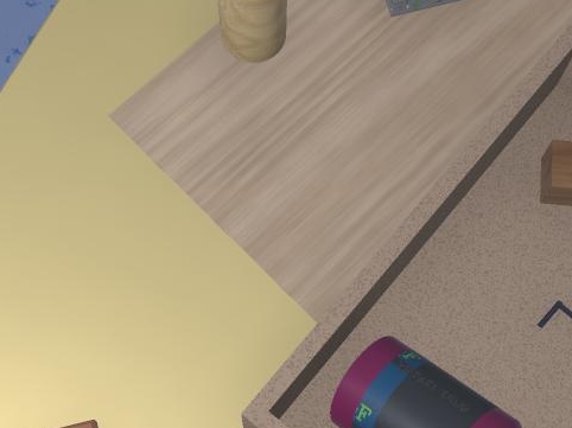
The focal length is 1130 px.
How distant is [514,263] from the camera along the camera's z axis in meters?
0.665

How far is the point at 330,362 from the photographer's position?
0.644 meters

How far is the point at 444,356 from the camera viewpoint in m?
0.646

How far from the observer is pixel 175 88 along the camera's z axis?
0.703m

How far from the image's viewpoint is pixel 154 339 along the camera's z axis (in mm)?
651

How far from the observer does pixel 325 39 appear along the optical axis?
71.6cm

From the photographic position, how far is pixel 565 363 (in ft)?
2.119
